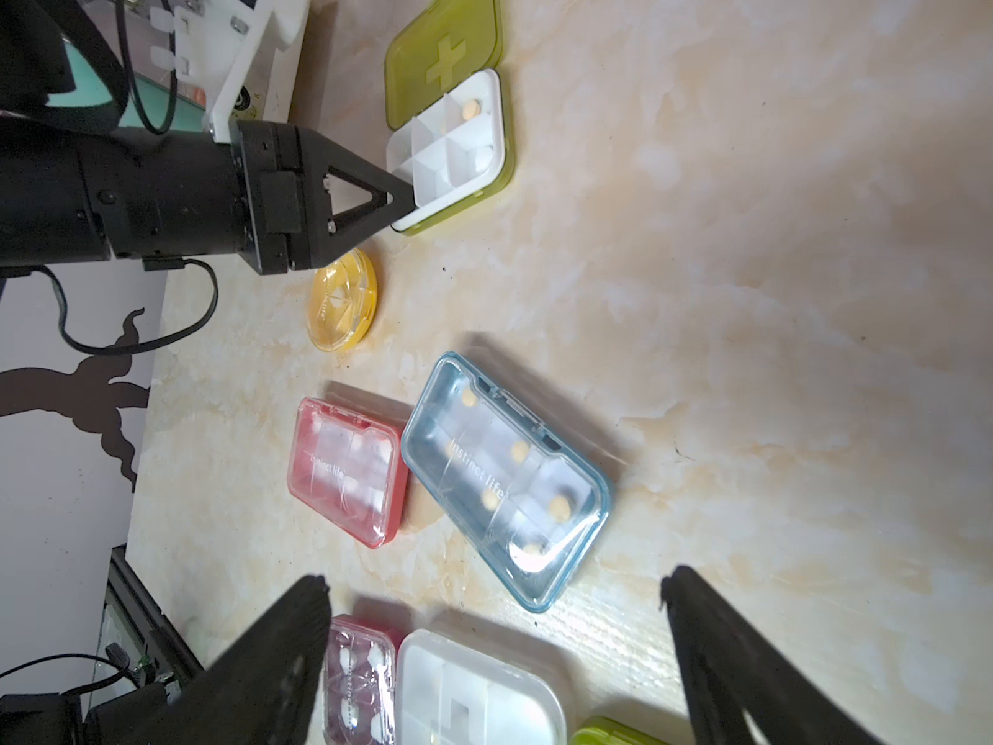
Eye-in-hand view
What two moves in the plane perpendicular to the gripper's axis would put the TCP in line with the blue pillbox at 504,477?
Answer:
0.1 centimeters right and 5.0 centimeters down
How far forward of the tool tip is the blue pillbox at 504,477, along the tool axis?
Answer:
9.8 centimeters
